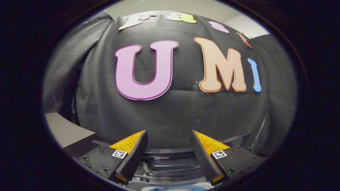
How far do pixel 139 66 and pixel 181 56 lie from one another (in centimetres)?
19.4

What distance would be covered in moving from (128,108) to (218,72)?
17.37 inches

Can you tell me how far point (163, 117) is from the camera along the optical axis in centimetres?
34.8

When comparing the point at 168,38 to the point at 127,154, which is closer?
the point at 127,154

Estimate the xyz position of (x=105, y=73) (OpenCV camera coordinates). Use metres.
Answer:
(-0.340, -0.151, 0.330)

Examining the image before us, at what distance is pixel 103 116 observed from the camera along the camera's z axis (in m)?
0.343

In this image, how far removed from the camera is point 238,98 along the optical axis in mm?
361

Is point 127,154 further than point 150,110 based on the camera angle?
No

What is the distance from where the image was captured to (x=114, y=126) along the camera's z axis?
1.139ft

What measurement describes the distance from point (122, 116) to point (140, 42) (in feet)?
1.423

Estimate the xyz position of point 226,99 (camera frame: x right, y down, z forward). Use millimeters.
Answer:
(259, 2, 356)

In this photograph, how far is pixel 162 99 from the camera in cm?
34.5

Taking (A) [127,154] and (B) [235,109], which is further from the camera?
(B) [235,109]

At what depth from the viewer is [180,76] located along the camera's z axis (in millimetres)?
344

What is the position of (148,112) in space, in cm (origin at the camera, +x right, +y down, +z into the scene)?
(-9.5, 6.7, 34.6)

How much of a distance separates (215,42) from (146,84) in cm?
48.0

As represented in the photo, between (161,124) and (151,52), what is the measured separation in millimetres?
373

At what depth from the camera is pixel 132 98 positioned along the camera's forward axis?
340mm

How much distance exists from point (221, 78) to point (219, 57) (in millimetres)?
130

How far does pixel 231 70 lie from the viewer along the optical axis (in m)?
0.348

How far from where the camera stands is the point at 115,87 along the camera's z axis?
338 millimetres
